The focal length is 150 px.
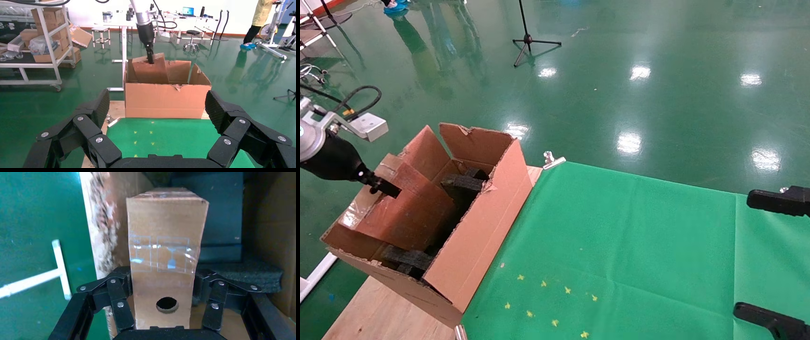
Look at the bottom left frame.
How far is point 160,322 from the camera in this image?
5.88 inches

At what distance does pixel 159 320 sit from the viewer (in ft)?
0.487

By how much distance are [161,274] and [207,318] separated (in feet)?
0.176

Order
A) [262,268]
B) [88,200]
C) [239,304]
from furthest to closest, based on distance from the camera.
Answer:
[262,268] > [88,200] > [239,304]

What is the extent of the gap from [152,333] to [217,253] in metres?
0.351

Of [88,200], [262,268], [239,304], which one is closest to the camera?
[239,304]

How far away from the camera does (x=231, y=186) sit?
34.6 centimetres

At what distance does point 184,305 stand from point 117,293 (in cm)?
6.7

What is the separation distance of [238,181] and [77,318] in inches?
16.12

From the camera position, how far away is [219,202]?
1.178 ft

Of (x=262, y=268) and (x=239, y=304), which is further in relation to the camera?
(x=262, y=268)

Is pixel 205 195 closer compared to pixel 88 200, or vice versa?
pixel 88 200

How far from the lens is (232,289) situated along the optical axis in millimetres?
115

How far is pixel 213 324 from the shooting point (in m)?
0.079

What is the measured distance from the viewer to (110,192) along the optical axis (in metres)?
0.193

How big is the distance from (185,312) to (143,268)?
59 millimetres

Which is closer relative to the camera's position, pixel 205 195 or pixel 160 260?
pixel 160 260

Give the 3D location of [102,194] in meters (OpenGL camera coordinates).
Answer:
(-0.058, 0.079, -0.189)

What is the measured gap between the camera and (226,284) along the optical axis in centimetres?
11.5

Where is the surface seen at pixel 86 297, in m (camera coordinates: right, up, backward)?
(-0.043, -0.028, -0.105)

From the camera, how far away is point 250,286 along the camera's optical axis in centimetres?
11.3

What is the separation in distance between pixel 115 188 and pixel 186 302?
0.541 ft

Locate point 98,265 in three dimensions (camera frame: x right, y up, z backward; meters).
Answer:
(-0.070, -0.010, -0.212)
